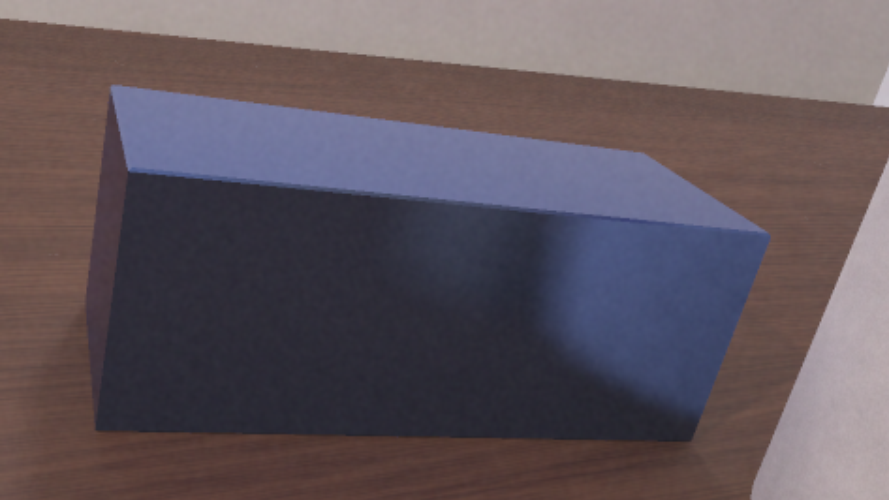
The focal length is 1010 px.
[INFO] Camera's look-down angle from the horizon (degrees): 20°
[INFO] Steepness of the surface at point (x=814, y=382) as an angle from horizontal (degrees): 90°
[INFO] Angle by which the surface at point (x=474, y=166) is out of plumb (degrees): 90°
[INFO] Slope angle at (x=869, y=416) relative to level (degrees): 90°
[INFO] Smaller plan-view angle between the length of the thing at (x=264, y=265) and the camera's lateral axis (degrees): 21°
